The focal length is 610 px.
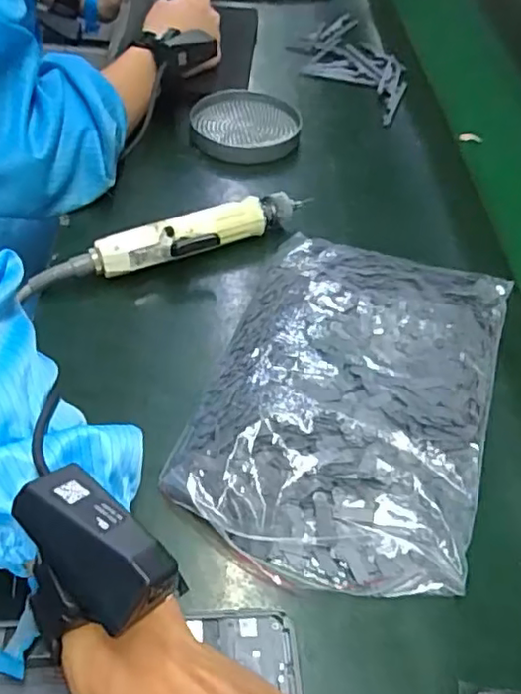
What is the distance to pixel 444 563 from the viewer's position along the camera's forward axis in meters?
0.343

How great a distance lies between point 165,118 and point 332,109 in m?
0.192

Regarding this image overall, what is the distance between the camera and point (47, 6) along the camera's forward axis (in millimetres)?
919

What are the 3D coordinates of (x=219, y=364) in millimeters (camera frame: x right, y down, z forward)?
(-30, 13, 433)

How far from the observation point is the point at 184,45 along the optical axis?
61.2 cm

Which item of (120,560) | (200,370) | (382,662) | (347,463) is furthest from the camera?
(200,370)

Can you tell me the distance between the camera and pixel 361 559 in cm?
35.3

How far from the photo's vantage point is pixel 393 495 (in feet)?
1.197

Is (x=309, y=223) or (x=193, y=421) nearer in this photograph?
(x=193, y=421)

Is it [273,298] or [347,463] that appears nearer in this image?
[347,463]

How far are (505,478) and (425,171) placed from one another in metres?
0.360

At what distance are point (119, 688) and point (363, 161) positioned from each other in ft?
1.843

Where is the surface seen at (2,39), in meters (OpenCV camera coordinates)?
(-0.192, -0.226, 0.449)

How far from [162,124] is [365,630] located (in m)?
0.564

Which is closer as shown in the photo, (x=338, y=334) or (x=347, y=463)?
(x=347, y=463)

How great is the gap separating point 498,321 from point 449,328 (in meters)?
0.060

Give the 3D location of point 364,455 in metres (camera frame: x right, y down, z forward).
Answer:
(0.063, 0.068, 0.378)

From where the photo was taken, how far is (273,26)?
88.6cm

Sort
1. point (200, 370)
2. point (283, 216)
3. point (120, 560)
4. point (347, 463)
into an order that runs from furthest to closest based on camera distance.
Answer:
point (283, 216), point (200, 370), point (347, 463), point (120, 560)

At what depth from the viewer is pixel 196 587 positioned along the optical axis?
33.1 cm

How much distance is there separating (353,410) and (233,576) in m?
0.128

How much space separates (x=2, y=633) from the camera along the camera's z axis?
28.6cm

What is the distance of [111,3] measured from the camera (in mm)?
937
